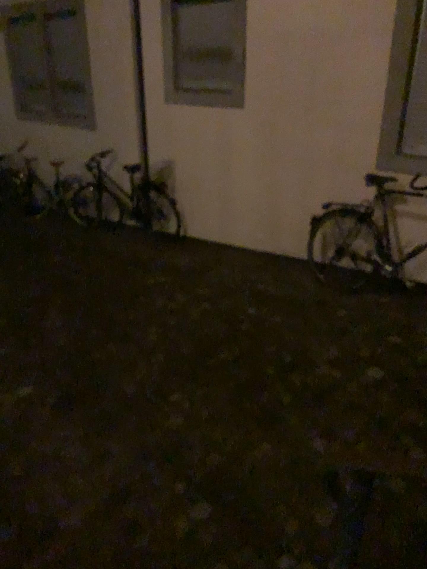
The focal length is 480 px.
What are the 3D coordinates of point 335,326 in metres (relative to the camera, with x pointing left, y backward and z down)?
(-0.92, -3.58, 0.36)

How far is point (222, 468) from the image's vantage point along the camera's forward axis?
2.29 meters

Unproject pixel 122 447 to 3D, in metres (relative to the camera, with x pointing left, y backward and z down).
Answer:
(0.47, -2.47, 0.87)

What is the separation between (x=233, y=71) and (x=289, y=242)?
174 cm

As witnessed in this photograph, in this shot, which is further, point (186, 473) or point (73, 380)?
point (73, 380)

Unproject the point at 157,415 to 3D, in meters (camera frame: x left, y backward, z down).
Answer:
(0.31, -2.70, 0.78)

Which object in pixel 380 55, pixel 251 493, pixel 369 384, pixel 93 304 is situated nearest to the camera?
pixel 251 493

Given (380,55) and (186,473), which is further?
(380,55)

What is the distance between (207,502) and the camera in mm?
2115

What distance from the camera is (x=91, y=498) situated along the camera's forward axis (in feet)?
7.10

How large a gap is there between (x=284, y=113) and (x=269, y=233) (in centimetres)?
119

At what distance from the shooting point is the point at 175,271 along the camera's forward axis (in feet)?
16.2

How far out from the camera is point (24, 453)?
246 cm

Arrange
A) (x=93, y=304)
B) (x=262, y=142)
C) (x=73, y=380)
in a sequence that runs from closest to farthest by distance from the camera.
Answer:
(x=73, y=380) < (x=93, y=304) < (x=262, y=142)

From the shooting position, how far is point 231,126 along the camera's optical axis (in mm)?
4816

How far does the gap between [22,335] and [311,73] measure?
3.21 meters

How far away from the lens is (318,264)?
182 inches

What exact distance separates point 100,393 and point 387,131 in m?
2.95

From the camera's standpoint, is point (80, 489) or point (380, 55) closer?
point (80, 489)

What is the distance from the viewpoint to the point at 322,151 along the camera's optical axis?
4223mm

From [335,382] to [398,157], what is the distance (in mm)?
2003

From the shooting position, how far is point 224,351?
335 centimetres

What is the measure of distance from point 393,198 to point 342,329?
1232 mm
